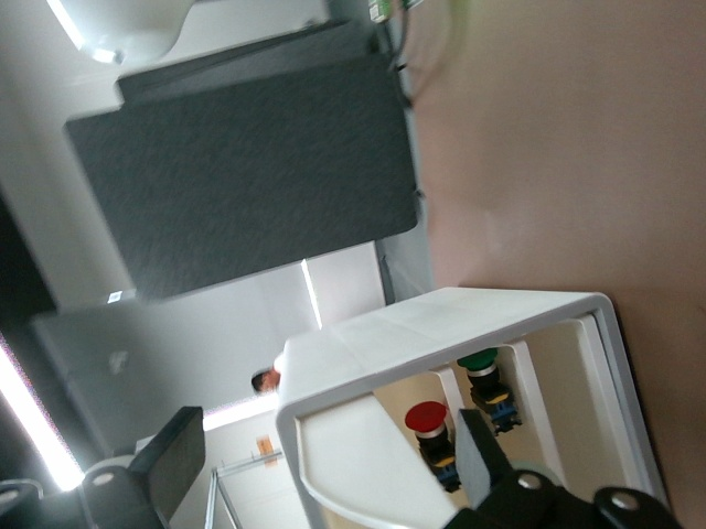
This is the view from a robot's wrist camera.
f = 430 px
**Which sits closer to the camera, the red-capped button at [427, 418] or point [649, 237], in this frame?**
point [649, 237]

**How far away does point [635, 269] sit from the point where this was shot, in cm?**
32.6

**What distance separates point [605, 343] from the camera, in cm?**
35.6

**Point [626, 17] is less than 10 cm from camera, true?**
No

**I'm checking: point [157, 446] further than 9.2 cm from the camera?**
Yes

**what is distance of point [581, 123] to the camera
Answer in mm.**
339

